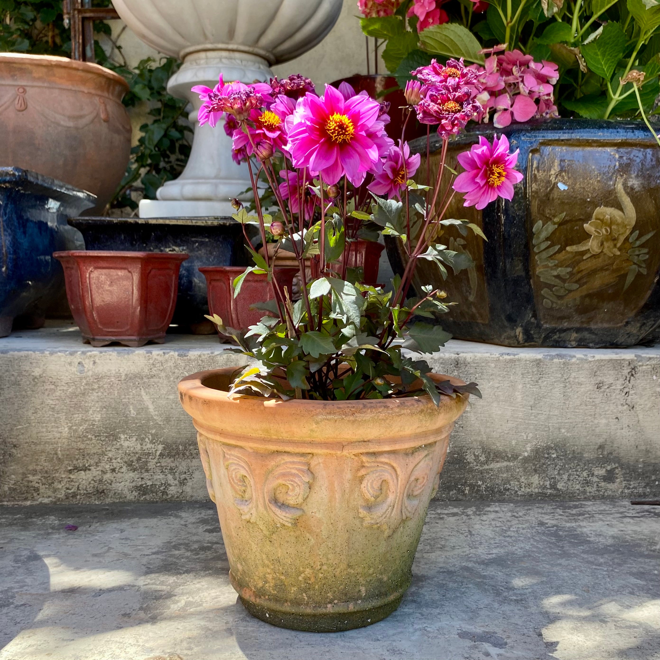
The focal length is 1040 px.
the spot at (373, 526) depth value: 1.22 m
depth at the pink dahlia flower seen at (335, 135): 1.09 m
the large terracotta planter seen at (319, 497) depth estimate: 1.20 m
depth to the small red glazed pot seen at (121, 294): 1.73 m
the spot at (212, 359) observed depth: 1.66 m
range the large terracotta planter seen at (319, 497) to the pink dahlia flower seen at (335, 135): 0.41 m
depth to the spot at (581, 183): 1.66 m
